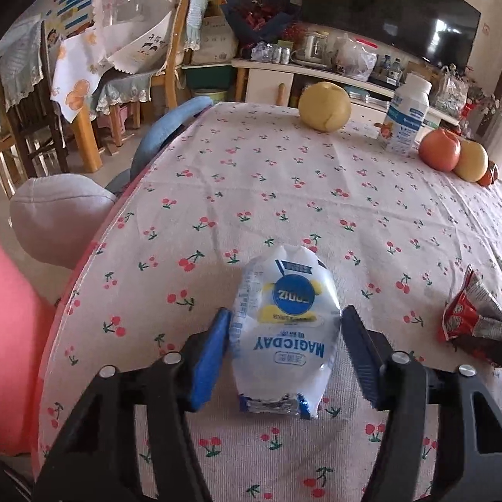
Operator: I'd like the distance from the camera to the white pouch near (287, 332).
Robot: Looks like 10.5cm.
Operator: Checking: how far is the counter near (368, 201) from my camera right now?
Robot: 22.1cm or so.
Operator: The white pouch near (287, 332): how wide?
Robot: About 5.3cm across.
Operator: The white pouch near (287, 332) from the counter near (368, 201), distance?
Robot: Estimated: 16.6cm.
